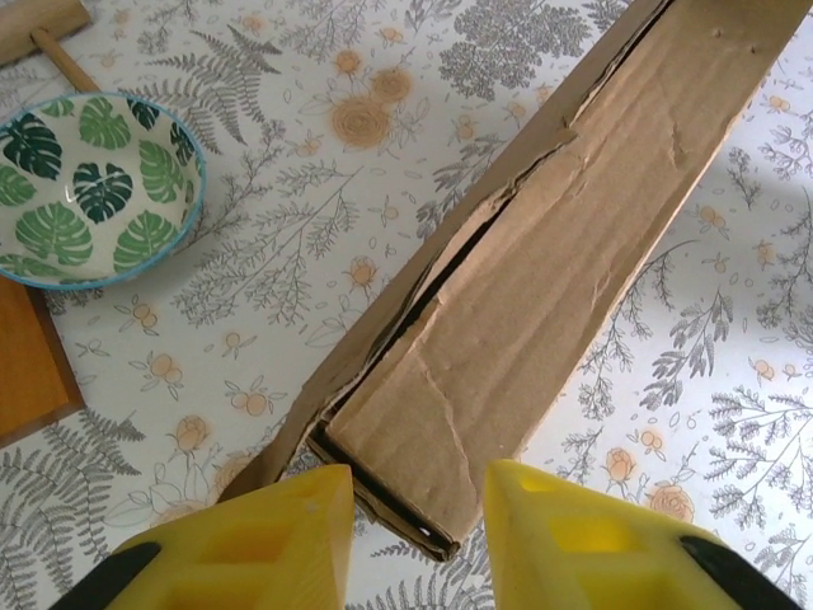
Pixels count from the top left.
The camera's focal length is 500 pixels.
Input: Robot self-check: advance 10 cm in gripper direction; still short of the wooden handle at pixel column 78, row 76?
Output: yep
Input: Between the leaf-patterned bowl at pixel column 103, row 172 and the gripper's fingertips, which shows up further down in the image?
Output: the gripper's fingertips
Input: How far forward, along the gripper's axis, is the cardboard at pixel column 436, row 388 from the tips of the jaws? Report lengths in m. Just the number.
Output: 0.04
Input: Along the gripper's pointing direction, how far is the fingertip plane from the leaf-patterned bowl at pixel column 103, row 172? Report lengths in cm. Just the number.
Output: 25
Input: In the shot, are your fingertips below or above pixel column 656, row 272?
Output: below
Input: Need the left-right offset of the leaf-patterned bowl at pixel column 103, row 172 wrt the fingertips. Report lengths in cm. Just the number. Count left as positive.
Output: +20
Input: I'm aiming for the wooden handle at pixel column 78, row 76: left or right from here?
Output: left
